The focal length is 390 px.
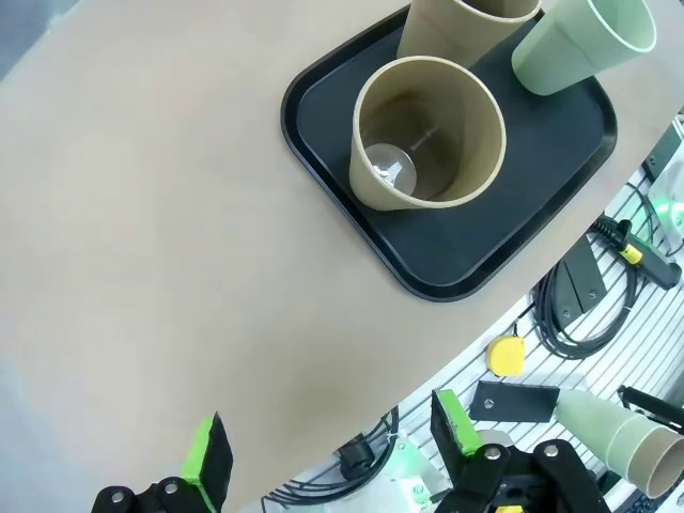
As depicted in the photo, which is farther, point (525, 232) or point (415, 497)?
point (415, 497)

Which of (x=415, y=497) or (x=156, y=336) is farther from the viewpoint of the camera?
(x=415, y=497)

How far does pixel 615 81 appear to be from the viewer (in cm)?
35.1

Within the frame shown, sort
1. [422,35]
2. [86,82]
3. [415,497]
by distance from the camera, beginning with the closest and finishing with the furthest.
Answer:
[422,35]
[86,82]
[415,497]

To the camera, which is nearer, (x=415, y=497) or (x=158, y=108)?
(x=158, y=108)

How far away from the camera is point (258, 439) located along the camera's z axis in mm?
355

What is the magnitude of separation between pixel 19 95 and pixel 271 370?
41.6 cm

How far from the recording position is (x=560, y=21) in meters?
0.239

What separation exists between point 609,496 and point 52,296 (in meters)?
0.938

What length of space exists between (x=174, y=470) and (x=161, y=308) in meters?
0.182

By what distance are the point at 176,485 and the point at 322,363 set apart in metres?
0.266

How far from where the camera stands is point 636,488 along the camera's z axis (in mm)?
502

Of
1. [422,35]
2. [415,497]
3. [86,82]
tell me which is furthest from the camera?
[415,497]

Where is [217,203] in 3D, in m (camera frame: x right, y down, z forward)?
(-0.105, -0.055, 0.333)

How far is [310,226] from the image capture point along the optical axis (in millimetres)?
341

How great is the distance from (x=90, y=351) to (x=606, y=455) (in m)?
0.633

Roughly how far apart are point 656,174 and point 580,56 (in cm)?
38.9

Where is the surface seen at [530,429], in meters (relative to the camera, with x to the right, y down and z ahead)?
(0.318, 0.268, 0.538)

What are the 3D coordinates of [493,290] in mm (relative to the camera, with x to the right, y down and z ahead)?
(154, 25, 356)

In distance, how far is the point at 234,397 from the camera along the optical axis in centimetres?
35.0

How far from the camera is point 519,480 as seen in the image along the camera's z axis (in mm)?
86

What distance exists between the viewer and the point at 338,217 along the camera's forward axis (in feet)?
1.124

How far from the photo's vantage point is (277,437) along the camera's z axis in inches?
14.02
